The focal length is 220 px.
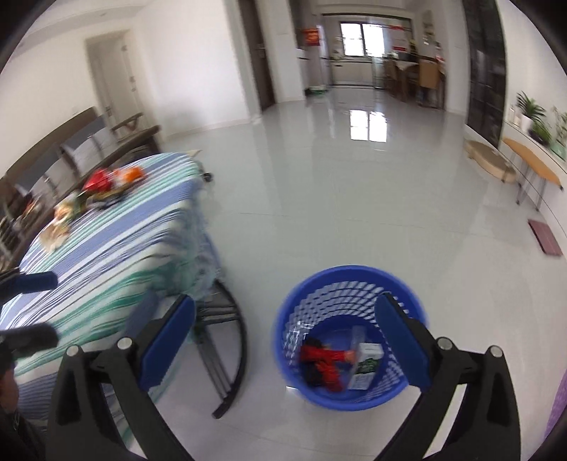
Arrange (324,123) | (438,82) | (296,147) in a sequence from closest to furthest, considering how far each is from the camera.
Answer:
(296,147), (324,123), (438,82)

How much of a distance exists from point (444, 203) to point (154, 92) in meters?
3.367

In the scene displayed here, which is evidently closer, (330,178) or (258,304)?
(258,304)

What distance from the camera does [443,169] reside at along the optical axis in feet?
3.521

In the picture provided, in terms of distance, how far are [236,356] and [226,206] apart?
0.748 metres

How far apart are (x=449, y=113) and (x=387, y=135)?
2.217 meters

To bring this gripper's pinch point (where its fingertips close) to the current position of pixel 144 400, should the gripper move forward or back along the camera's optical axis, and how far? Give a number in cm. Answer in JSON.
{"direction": "back", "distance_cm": 9.3}

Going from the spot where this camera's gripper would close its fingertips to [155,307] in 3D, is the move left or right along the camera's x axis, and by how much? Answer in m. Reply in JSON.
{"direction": "left", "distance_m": 0.122}

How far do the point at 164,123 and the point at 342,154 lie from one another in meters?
2.571

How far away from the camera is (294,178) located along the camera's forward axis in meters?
1.173

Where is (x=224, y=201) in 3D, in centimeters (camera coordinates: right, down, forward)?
(-31.2, -19.0, 111.2)

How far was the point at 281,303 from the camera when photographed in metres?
0.643

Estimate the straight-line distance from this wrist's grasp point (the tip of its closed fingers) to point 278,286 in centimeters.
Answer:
57.5

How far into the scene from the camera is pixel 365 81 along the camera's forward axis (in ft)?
13.040

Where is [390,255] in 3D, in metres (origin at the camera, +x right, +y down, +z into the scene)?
(0.378, 0.060, 0.701)

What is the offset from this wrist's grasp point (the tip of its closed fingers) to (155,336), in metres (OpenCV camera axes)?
(-0.049, 0.001, -0.064)

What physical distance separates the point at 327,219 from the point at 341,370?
612mm

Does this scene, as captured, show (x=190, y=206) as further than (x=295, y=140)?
No

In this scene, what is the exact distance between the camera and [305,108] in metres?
2.537

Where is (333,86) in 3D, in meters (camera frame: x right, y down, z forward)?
(1.201, -3.624, 4.208)

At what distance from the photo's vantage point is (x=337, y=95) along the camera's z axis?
10.732ft

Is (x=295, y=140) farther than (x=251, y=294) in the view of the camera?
Yes

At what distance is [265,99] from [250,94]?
0.735 metres

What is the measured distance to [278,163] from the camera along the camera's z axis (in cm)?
134.7

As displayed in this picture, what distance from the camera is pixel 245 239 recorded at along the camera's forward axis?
876mm

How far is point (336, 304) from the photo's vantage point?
45.2 centimetres

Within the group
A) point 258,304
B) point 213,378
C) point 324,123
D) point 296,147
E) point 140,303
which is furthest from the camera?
point 324,123
